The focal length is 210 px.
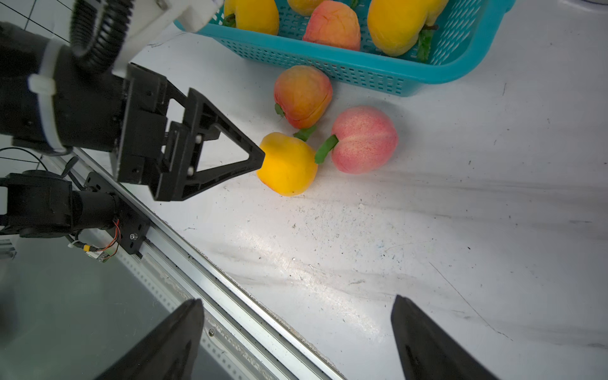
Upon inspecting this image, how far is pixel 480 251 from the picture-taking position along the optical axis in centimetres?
23.3

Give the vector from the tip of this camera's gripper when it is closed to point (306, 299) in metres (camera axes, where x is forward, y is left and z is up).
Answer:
(0.190, -0.012, -0.087)

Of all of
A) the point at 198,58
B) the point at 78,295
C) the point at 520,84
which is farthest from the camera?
the point at 78,295

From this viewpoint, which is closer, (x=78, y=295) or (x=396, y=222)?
(x=396, y=222)

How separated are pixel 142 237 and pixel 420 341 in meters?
0.445

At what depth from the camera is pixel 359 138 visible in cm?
22.4

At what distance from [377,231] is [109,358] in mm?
507

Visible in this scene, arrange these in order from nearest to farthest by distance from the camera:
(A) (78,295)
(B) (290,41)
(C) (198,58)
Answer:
(B) (290,41) < (C) (198,58) < (A) (78,295)

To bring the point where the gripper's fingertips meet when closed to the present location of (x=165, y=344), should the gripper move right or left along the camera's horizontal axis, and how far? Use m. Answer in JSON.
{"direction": "left", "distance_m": 0.045}

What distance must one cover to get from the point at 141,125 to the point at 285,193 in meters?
0.162

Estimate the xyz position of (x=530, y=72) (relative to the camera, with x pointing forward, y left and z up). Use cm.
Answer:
(23.7, -26.2, 12.3)

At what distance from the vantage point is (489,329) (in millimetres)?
223

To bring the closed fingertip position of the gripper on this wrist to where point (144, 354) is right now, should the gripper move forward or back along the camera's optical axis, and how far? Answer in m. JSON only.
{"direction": "back", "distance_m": 0.030}

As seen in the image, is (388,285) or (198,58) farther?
(198,58)

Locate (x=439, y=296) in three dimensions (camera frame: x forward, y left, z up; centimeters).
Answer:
(24.0, -16.2, -11.2)

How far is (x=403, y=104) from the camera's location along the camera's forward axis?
276mm

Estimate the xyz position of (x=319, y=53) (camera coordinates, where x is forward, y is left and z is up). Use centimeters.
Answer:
(20.7, -2.3, 12.3)

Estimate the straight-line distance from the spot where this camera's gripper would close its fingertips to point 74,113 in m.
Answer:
0.164

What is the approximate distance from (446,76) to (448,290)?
20.7 cm

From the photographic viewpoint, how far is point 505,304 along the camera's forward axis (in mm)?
222

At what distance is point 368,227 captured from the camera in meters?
0.272

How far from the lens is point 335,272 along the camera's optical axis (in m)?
0.278

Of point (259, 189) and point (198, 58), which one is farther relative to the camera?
point (198, 58)

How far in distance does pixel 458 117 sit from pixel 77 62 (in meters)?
0.346

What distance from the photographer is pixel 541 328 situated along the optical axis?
0.693 ft

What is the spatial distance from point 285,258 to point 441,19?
0.345m

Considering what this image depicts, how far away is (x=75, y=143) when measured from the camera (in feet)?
0.437
